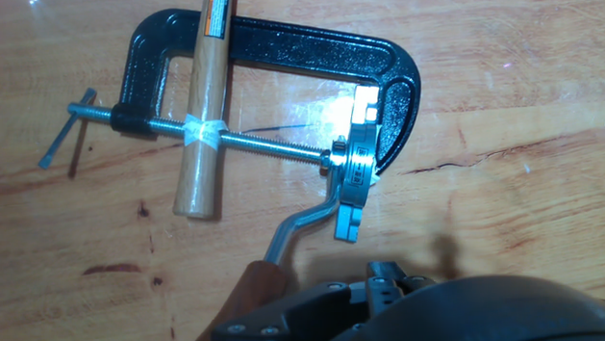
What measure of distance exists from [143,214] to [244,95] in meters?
0.162

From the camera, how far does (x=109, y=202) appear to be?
460mm

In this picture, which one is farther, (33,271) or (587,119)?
(33,271)

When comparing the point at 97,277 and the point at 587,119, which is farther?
the point at 97,277

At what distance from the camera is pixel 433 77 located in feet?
1.441

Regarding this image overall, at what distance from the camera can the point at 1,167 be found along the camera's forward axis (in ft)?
1.533

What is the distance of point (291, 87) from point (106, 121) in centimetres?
19.0

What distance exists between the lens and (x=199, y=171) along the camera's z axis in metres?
0.400

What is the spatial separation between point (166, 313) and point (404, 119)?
0.311 metres

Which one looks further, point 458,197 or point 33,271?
point 33,271

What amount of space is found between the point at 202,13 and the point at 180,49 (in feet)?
0.154

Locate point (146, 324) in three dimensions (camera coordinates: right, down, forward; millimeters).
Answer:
(-161, 159, 454)

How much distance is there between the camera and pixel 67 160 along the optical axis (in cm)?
46.3

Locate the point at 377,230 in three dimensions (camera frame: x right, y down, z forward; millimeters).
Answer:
(76, 61, 439)

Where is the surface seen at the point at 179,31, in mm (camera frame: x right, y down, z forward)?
(-124, -140, 443)

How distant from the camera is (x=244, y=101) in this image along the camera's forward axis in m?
0.453

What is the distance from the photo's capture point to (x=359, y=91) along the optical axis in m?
0.416

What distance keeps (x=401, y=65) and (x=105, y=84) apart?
1.007ft

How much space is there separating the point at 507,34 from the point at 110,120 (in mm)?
404

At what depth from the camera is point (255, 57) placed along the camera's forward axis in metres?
0.441

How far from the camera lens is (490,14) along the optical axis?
0.437 metres
